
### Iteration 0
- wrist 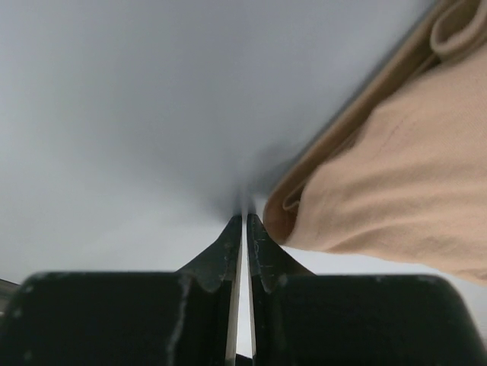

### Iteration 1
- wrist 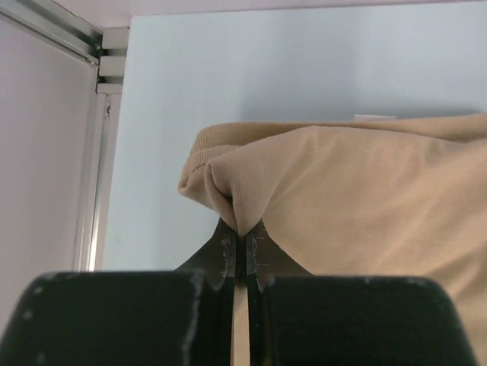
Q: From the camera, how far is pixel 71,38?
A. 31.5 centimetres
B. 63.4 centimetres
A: A.
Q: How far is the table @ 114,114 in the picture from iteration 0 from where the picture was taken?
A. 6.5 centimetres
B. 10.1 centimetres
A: B.
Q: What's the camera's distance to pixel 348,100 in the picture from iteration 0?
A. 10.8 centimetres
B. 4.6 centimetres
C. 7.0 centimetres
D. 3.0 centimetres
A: A.
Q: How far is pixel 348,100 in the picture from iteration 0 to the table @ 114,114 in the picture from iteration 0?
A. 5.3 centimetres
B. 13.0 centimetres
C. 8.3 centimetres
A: C.
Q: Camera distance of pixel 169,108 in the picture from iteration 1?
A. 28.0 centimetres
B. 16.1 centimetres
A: A.
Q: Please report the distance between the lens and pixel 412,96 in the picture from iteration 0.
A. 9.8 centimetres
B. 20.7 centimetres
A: A.
